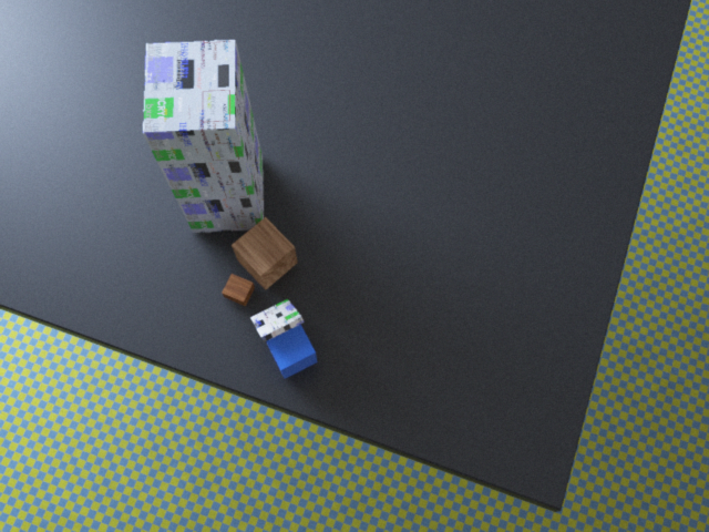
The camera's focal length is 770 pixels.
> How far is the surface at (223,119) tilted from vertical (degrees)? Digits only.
90
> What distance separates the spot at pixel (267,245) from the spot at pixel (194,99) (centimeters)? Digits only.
20
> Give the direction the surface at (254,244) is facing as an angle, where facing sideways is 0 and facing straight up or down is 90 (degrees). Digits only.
90
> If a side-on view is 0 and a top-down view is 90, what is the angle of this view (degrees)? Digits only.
70
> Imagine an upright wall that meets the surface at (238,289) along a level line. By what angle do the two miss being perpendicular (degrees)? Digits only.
0
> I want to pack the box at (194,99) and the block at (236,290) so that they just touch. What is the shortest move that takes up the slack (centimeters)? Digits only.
6
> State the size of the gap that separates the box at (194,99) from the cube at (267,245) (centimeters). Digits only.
1
